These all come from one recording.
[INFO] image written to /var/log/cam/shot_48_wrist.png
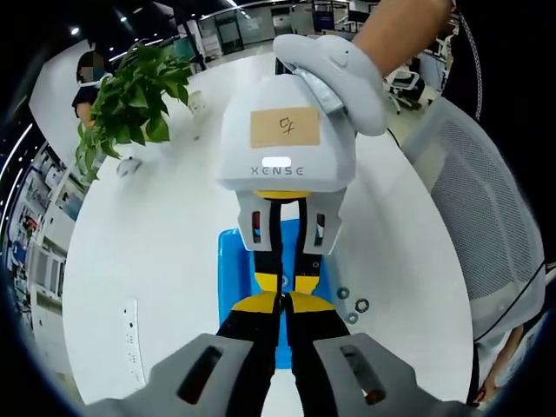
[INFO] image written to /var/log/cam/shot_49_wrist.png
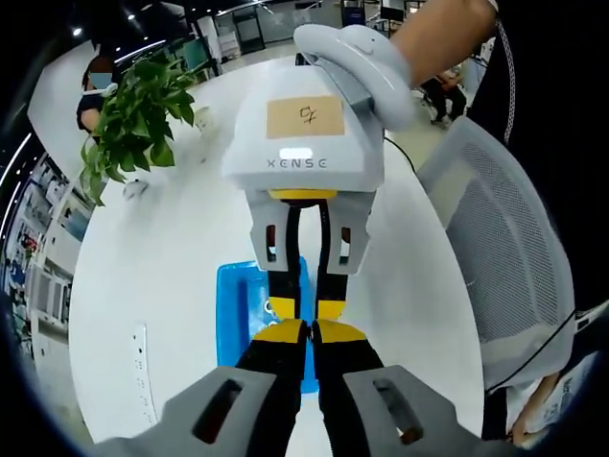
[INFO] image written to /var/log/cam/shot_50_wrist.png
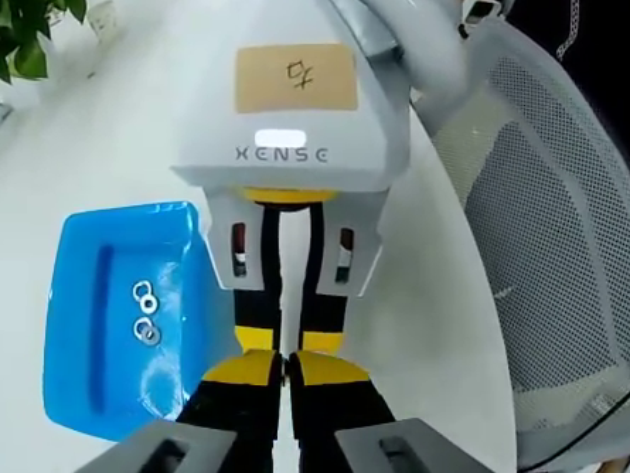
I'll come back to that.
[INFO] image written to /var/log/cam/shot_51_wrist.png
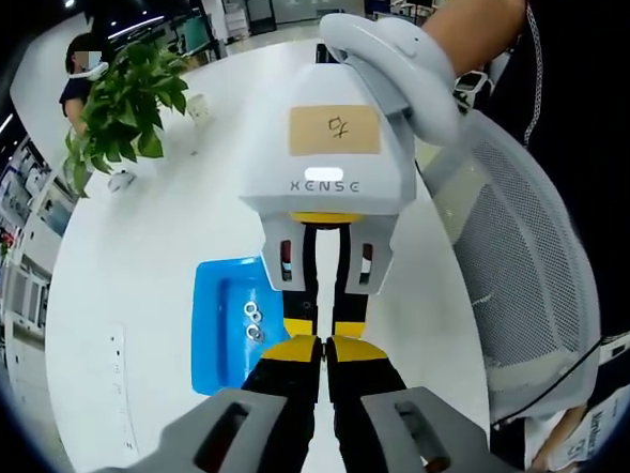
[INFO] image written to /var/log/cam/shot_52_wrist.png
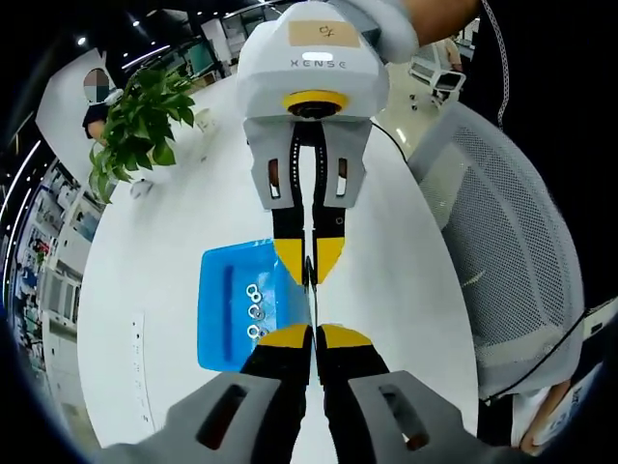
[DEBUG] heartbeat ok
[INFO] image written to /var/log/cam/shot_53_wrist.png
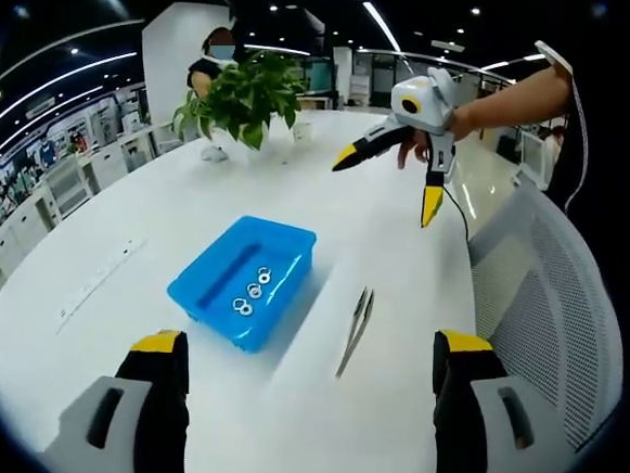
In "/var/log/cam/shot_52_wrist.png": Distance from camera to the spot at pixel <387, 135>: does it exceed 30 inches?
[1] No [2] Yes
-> 1
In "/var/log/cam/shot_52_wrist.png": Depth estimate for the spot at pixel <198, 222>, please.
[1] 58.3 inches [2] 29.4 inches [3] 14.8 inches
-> 3
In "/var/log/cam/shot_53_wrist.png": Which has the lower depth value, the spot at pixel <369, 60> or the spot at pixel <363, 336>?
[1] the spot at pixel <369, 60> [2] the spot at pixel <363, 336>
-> 2
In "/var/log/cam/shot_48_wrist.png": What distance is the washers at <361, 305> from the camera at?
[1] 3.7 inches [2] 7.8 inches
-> 2
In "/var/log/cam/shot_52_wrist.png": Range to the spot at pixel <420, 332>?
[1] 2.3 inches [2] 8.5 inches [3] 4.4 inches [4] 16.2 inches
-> 2
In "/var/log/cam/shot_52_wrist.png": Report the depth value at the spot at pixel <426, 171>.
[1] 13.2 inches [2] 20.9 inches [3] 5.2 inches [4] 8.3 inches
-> 1
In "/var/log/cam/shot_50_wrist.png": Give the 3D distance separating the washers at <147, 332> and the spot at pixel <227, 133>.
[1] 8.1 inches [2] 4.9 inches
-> 1
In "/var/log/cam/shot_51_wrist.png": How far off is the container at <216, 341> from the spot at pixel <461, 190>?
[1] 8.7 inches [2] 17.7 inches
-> 2
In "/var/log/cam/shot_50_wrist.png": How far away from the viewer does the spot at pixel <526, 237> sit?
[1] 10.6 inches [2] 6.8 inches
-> 1
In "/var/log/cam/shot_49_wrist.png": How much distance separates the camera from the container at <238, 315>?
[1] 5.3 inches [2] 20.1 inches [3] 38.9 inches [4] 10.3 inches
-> 4
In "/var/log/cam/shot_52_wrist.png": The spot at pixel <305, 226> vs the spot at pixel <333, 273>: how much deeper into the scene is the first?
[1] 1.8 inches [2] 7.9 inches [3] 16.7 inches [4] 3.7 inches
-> 1
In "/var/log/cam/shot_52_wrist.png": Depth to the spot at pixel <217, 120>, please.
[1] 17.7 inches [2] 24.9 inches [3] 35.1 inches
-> 2
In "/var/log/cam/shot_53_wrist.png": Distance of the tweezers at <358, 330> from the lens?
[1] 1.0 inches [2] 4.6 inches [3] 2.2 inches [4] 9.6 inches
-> 4
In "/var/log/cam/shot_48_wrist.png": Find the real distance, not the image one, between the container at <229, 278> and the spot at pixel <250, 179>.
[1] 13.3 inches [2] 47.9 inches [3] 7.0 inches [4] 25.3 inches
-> 3
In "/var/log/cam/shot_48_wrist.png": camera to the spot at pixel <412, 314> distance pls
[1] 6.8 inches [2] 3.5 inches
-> 1
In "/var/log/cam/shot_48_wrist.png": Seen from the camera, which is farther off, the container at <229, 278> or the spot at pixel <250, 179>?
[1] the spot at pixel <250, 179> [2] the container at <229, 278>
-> 2
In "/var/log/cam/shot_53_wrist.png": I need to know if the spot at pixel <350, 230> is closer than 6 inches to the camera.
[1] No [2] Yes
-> 1
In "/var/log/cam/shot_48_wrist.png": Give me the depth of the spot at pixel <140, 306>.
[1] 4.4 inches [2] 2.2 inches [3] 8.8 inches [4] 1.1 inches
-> 3
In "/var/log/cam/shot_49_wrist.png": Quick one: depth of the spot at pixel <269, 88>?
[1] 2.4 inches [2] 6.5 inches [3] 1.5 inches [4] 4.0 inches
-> 1
